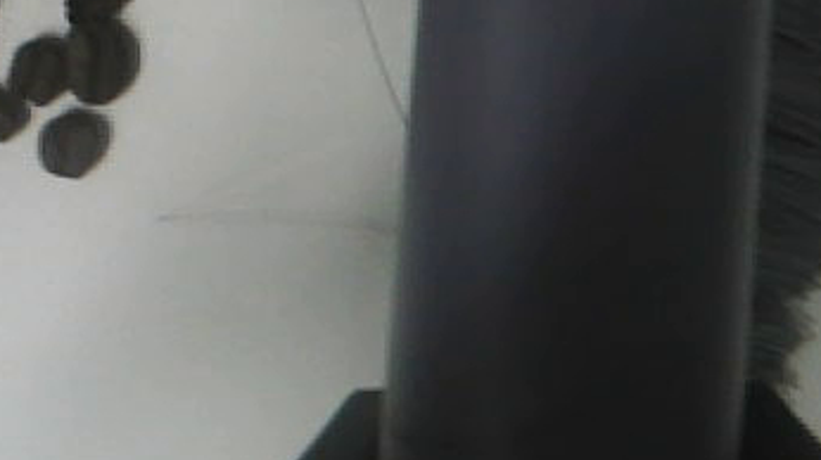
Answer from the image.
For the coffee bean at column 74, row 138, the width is 0.01 metres.
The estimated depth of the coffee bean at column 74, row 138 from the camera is 0.16 metres.
